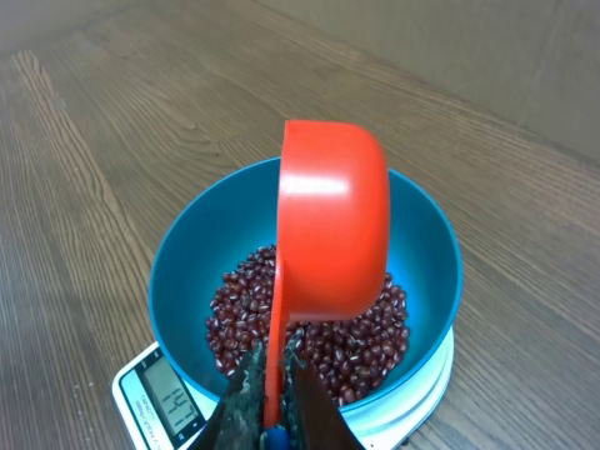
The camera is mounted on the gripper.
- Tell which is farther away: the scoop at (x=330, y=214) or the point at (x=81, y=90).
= point at (x=81, y=90)
